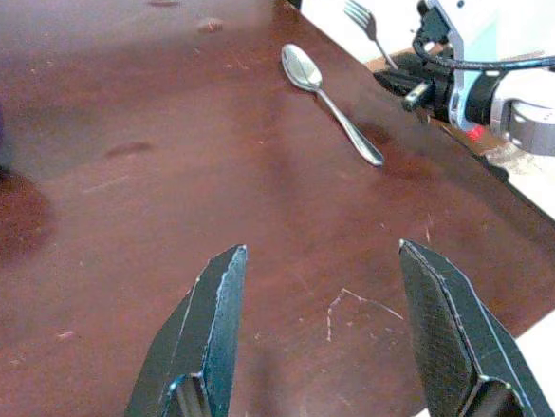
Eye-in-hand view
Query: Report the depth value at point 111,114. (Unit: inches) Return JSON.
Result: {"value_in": 13.4}
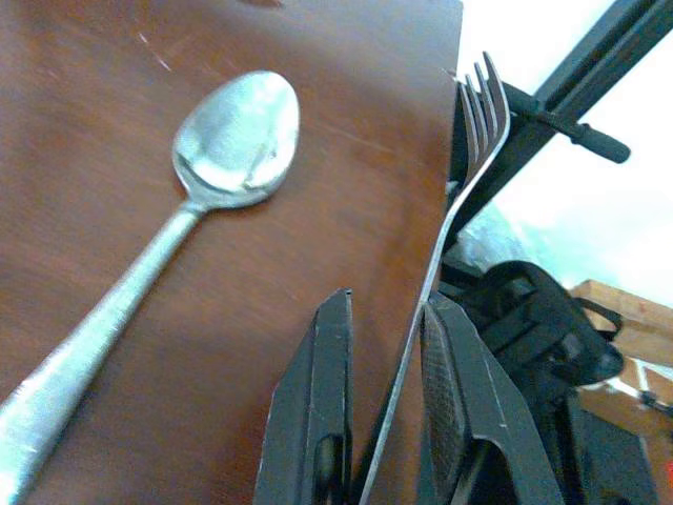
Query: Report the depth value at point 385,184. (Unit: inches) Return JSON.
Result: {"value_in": 6.9}
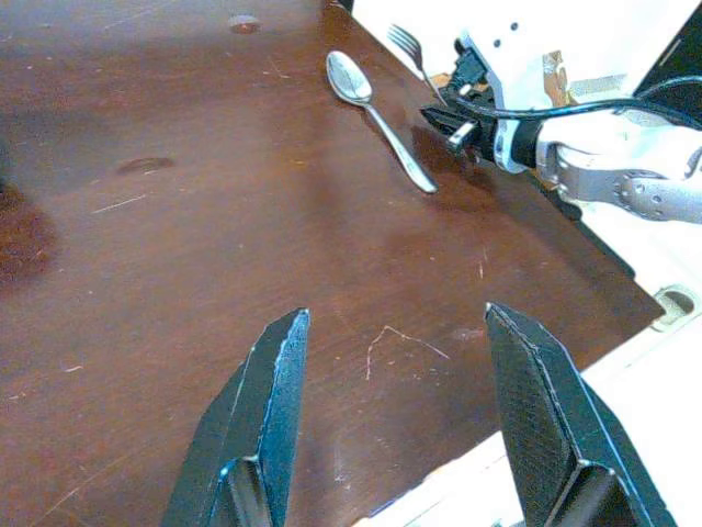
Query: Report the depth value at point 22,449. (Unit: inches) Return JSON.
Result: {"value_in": 7.5}
